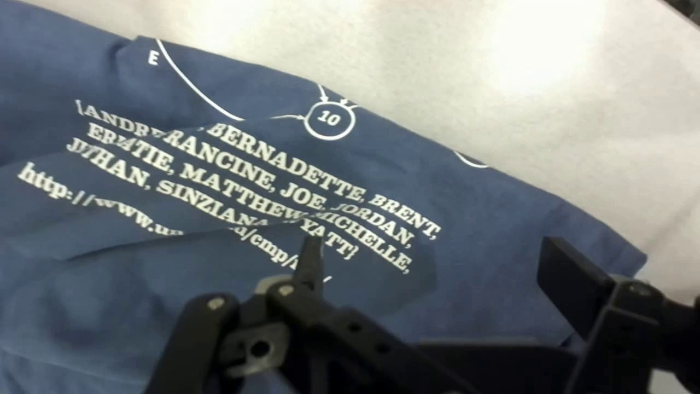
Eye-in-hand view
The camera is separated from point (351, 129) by 10 inches.
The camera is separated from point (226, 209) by 10 inches.
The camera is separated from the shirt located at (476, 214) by 10 inches.
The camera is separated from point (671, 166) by 10 inches.
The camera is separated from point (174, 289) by 10 inches.
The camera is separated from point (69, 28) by 10 inches.
